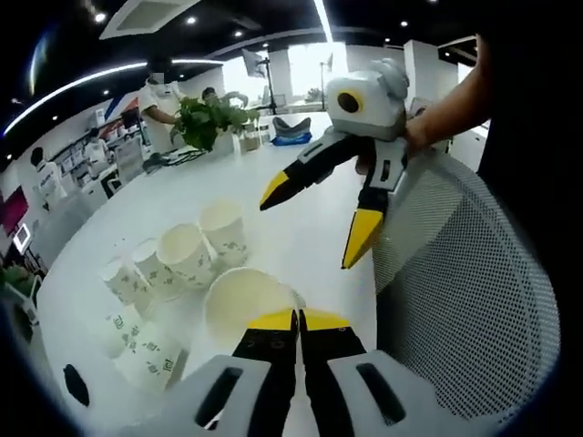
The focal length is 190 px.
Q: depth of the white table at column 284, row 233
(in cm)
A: 34.2 centimetres.
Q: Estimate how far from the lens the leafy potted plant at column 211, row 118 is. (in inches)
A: 24.7 inches.
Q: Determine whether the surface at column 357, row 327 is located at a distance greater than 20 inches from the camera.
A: No.
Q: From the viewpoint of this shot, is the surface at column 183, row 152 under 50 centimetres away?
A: No.
